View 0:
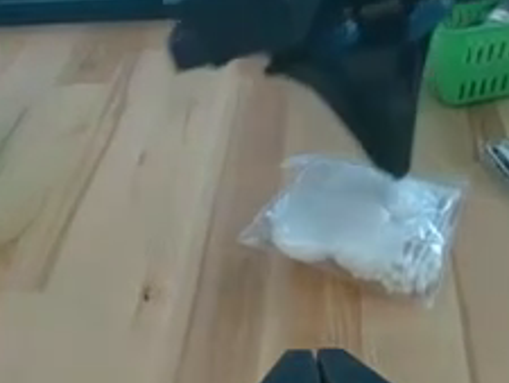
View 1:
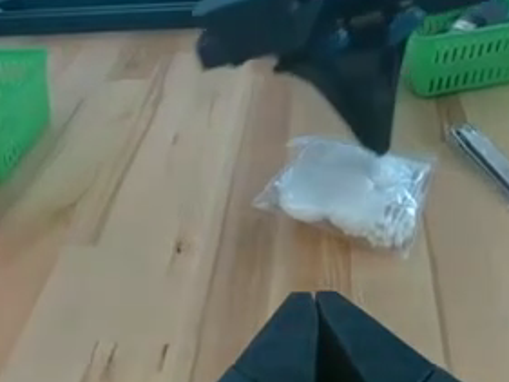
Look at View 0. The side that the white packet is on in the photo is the right.
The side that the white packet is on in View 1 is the right.
